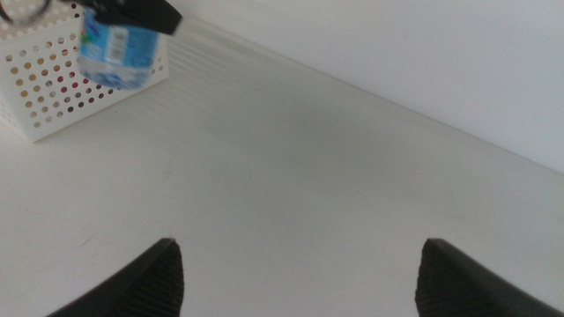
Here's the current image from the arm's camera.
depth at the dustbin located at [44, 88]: 50.1 cm
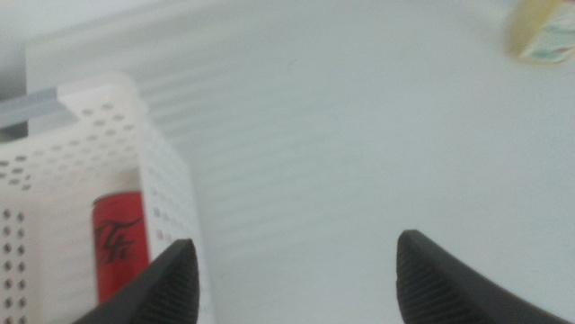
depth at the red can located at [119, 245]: 32.1 cm
